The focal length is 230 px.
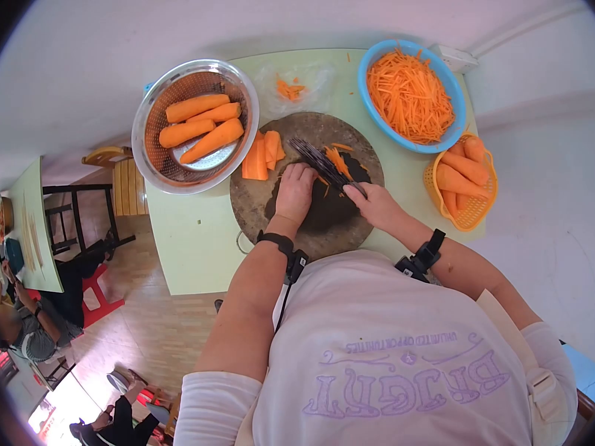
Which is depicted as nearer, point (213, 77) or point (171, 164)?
point (213, 77)

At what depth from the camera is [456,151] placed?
1.520 ft

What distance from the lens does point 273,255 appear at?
0.367 m

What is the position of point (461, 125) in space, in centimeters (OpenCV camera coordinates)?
(39.9, -23.7, 41.4)

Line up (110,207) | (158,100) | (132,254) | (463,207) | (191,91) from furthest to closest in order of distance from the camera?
(132,254)
(110,207)
(463,207)
(191,91)
(158,100)

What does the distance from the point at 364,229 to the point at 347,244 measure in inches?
2.07

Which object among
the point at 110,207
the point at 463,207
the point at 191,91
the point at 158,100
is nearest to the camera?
the point at 158,100

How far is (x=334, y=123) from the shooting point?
0.463 meters

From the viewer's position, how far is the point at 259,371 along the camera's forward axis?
192 mm

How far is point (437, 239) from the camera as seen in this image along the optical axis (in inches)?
12.73

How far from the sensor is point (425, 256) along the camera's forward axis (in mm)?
327

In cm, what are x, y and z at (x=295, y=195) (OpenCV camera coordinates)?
(-0.3, -5.2, 42.9)

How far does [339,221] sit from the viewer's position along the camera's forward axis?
504 mm

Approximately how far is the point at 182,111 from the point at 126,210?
796mm

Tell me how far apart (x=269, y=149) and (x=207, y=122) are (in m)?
0.161

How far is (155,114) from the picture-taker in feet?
1.375

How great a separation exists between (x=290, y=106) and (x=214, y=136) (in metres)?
0.178

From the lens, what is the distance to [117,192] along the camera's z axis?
0.903 m

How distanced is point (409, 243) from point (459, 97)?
0.414 metres

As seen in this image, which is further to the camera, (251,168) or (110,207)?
(110,207)

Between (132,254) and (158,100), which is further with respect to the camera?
(132,254)

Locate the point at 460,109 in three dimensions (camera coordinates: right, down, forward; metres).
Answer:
(0.409, -0.284, 0.411)

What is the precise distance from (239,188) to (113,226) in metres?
1.089
